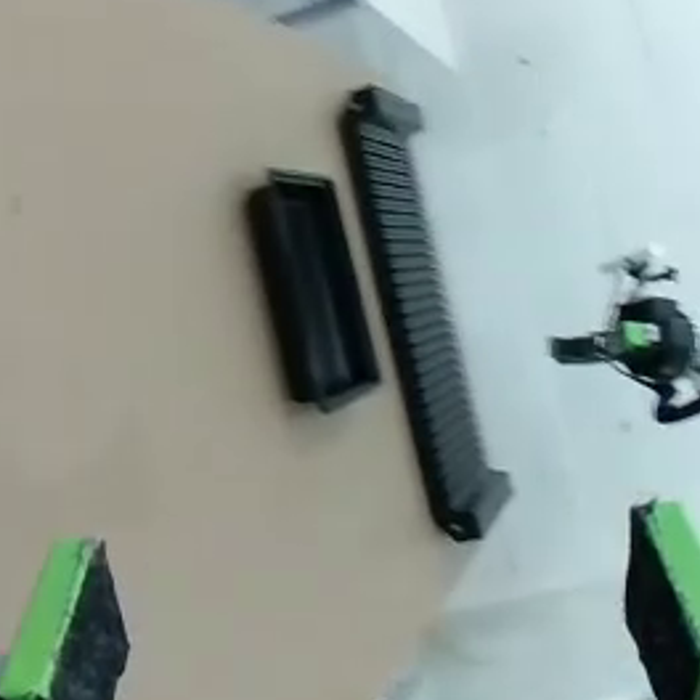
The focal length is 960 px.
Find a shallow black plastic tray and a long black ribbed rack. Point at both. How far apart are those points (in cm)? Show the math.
Shallow black plastic tray: at (324, 361), depth ≈ 77.3 cm
Long black ribbed rack: at (465, 489), depth ≈ 99.4 cm
Difference in the image plane ≈ 20.9 cm
Depth difference = 99.4 - 77.3 = 22.1 cm
Straight-line distance = sqrt(difference in the image plane^2 + depth difference^2) = sqrt(20.9^2 + 22.1^2) = 30.4 cm
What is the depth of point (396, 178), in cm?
103.6
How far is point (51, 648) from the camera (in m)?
0.108
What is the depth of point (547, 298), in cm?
213.0
